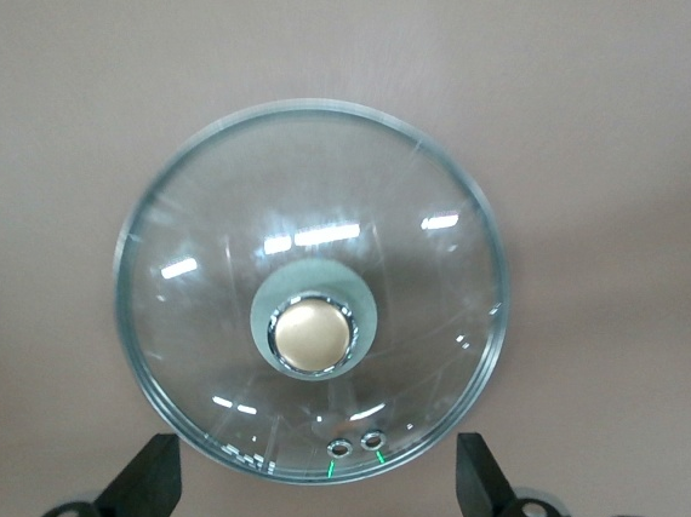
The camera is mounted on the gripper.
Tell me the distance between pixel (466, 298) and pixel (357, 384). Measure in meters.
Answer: roughly 0.088 meters
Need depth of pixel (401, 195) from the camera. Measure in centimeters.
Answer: roughly 28.2 centimeters
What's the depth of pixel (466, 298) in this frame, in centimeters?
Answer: roughly 29.2 centimeters
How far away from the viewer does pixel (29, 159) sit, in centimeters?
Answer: roughly 27.1 centimeters
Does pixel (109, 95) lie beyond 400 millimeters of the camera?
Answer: no
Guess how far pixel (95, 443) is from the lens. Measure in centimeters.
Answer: roughly 29.7 centimeters
